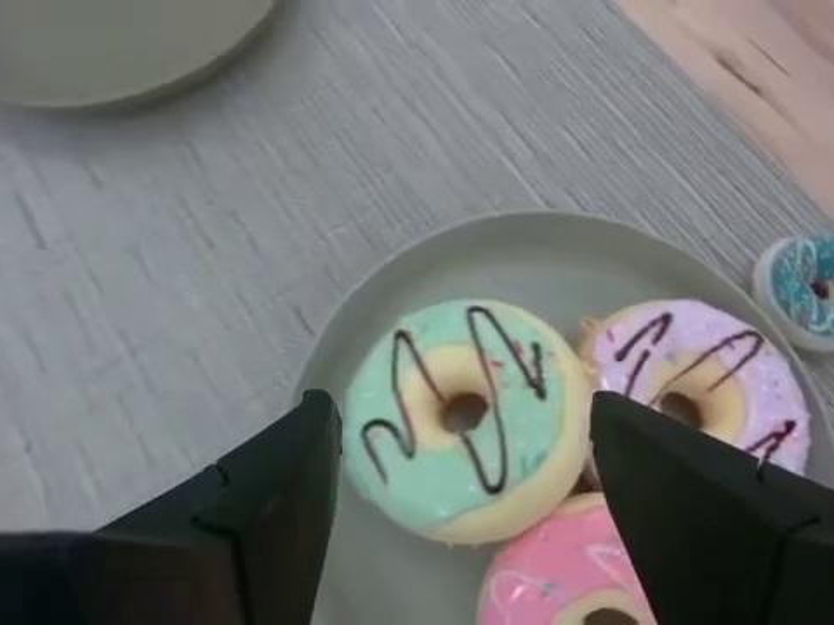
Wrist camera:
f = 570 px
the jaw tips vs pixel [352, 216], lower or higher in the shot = lower
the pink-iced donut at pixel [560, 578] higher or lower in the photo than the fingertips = lower
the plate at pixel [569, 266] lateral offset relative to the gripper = right: 2 in
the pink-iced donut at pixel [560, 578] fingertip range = 4 in
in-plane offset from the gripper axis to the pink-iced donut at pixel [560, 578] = right: 1 in, down: 3 in
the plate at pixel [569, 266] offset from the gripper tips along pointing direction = 5 in
